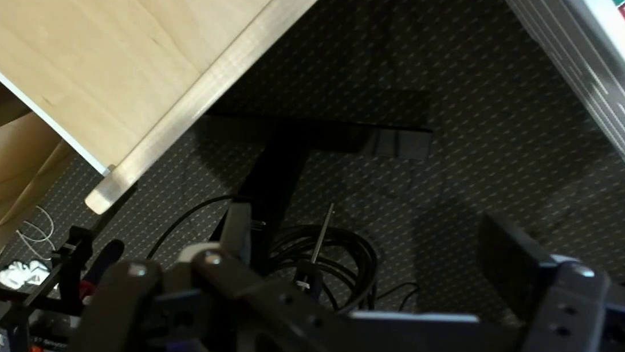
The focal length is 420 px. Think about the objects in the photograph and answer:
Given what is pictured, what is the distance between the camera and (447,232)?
1.12 m

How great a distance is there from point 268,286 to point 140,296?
0.03 metres

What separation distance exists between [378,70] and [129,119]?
71.9 cm

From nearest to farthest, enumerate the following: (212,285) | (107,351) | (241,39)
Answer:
(107,351)
(212,285)
(241,39)

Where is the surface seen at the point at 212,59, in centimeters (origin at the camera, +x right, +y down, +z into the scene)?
(-6.8, -7.9, 28.1)

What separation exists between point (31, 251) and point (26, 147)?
95.2cm

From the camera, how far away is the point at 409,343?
0.295 feet

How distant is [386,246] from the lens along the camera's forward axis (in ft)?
3.84

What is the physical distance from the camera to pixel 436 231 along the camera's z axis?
1124 millimetres

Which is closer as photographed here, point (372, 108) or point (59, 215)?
point (372, 108)

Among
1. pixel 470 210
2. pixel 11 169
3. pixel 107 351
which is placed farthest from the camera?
pixel 470 210

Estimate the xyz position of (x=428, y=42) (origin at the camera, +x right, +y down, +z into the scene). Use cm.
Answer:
(24.4, -28.3, 90.1)

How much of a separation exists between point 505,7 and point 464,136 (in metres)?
0.28

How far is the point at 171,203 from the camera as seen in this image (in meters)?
1.28

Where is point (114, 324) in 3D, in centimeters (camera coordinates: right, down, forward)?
(-4.1, 3.1, 8.6)

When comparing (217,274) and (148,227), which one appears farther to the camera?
(148,227)

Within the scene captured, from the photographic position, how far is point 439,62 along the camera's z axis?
0.92m

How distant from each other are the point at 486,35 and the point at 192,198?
0.88 meters

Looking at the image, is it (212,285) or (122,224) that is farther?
(122,224)

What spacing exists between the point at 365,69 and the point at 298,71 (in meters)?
0.15

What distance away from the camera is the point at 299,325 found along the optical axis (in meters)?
0.08

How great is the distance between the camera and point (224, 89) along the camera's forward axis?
28.8 cm

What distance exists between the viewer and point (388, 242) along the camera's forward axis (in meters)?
1.16
